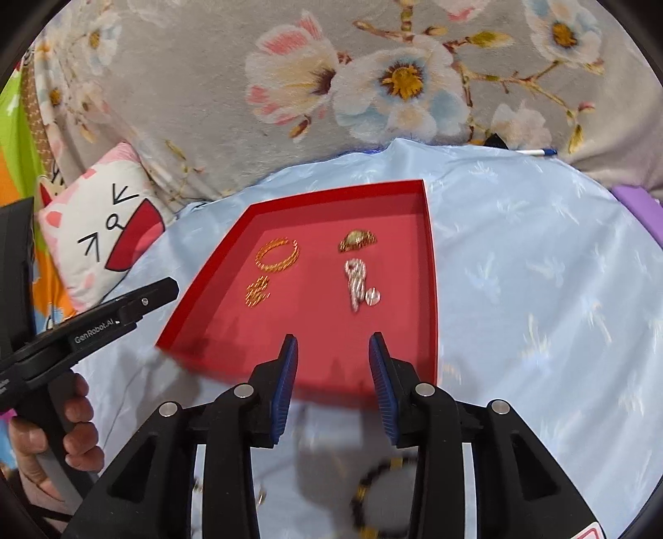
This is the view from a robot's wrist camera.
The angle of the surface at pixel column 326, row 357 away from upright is 89 degrees.
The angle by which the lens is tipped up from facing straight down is 48 degrees.
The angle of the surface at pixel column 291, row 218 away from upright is 6 degrees.
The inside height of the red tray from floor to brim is 4 cm.
